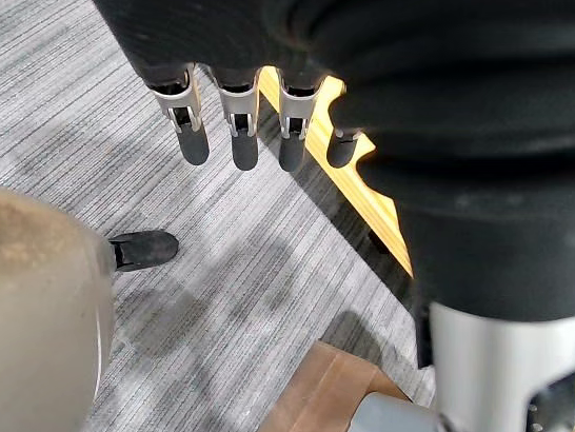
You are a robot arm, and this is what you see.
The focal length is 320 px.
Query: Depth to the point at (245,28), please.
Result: About 7.0 cm from the camera.
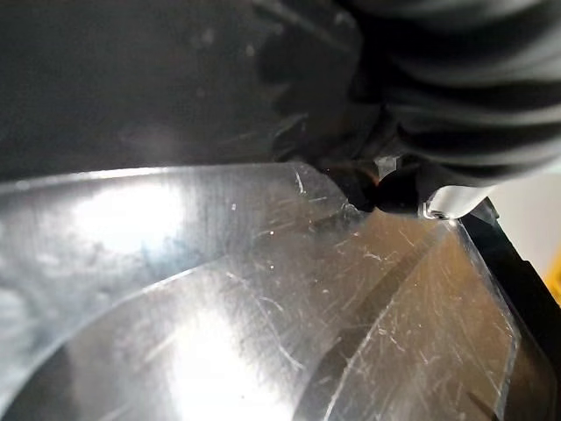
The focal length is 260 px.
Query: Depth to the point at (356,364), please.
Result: About 10.0 cm from the camera.
